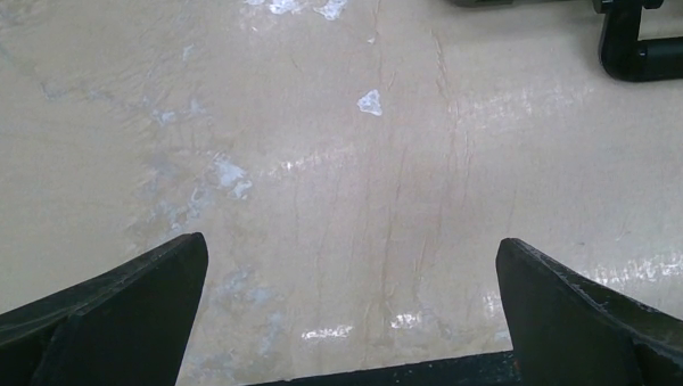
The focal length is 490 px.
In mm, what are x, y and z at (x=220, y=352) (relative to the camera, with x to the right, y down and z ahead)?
(-85, 113, 362)

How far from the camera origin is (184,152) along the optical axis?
1.154 feet

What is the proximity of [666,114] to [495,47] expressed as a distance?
118 millimetres

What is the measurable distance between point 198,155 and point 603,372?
31.2 centimetres

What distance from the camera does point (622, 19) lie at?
0.264 m

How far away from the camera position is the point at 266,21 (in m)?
0.334

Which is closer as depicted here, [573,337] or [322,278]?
[573,337]

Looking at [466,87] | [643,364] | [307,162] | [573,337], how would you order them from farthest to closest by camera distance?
[307,162] → [466,87] → [573,337] → [643,364]

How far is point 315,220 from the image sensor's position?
1.121ft

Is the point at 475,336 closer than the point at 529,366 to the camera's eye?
No

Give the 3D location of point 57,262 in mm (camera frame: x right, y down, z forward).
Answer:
(-207, 50, 375)

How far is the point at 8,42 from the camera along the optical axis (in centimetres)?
36.5

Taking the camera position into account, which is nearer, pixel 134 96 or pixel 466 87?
pixel 466 87

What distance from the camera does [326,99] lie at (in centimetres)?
33.3

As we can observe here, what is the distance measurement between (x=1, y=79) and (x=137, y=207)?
0.457ft

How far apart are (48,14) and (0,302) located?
8.48 inches

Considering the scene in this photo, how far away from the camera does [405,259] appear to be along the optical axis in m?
0.334

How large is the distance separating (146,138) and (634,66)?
32.6 centimetres

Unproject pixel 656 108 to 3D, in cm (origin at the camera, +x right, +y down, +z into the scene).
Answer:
(20.3, -5.4, 29.8)

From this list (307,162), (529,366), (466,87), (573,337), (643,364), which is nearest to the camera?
(643,364)

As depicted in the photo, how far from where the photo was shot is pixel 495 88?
31.4 cm

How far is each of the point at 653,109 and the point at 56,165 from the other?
415mm

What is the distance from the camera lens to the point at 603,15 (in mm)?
298
